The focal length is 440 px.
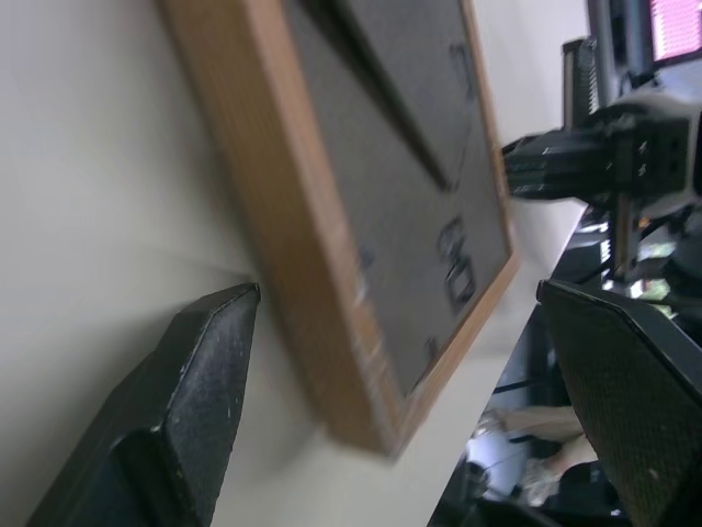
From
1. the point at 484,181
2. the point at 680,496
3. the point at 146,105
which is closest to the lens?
the point at 680,496

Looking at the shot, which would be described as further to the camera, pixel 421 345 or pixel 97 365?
pixel 421 345

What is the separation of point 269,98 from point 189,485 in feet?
0.211

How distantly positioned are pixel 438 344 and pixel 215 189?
0.247ft

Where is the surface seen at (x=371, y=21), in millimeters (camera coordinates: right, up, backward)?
(5, 62, -108)

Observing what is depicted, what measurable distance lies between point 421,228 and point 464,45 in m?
0.085

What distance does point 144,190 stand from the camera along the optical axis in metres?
0.086

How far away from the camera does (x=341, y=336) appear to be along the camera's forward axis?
0.308 feet

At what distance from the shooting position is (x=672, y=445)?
0.198 ft

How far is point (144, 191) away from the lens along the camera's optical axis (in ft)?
0.284

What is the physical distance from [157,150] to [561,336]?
0.093 m

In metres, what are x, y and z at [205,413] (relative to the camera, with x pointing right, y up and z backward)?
(-0.023, -0.023, -0.068)

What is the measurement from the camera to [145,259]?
8.7cm

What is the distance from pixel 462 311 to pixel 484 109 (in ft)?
0.277

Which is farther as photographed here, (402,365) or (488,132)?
(488,132)

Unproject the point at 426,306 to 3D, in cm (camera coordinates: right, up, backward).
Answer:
(2.1, -1.2, -12.1)

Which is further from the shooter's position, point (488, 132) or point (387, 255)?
point (488, 132)

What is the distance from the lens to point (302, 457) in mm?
116

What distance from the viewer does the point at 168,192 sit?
9.0cm

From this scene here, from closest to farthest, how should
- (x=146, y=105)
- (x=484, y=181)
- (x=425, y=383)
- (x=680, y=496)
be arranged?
(x=680, y=496) → (x=146, y=105) → (x=425, y=383) → (x=484, y=181)

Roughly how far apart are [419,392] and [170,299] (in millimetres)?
67

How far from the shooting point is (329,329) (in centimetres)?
9.5

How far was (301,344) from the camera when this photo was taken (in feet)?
0.336
